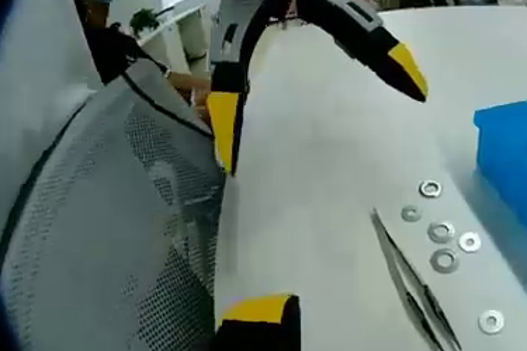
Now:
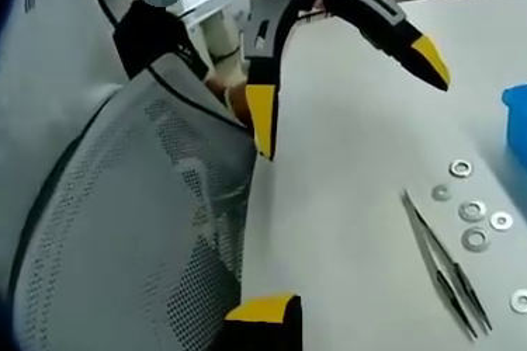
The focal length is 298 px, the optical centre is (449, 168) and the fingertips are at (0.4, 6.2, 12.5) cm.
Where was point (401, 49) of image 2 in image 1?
[376, 58]
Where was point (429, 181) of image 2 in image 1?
[398, 201]
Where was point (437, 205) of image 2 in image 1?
[407, 226]
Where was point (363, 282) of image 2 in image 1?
[333, 302]
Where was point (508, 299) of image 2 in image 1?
[476, 320]
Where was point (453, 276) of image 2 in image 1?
[423, 297]
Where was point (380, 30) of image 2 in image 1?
[355, 37]
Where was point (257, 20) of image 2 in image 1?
[225, 23]
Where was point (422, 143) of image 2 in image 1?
[392, 162]
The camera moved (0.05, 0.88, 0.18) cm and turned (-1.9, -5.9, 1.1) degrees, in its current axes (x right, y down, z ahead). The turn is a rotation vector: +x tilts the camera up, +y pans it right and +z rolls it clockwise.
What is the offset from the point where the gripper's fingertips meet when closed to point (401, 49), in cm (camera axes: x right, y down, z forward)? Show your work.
In image 1: (376, 58)
Lens distortion: too large to triangulate
Depth by eye ≈ 22.7 cm
Right of the camera ≈ -4.0 cm
Down from the camera ≈ -9.7 cm
Offset = (right, down, depth) - fingertips = (-4.0, -9.7, 22.7) - (0.4, 6.2, 12.5) = (-4.4, -15.9, 10.2) cm
Would the fingertips close on that exact spot? no
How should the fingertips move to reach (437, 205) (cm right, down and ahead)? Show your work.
In image 1: (407, 226)
Lens distortion: small
Corrected for the turn = (407, 226) rotated by (1.9, 5.9, -1.1) degrees = (439, 216)
Parallax in y = 216 - 205 = 11 px
Pixels from centre = 216 - 168 = 48 px
Depth = (focal length * move down - pixels from centre * move ahead) / parallax = (298 * 0.88 - 48 * 0.18) / 11 = (262.24 - 8.64) / 11 = 253.6 / 11 = 23.1 cm
Right of the camera = (x - centre x) * depth / focal length = (437 - 449) * 23.1 / 298 = -0.9 cm
Down from the camera = (y - centre y) * depth / focal length = (205 - 168) * 23.1 / 298 = 2.9 cm
Offset = (right, down, depth) - fingertips = (-0.9, 2.9, 23.1) - (0.4, 6.2, 12.5) = (-1.3, -3.3, 10.6) cm
Would the fingertips close on that exact spot? no
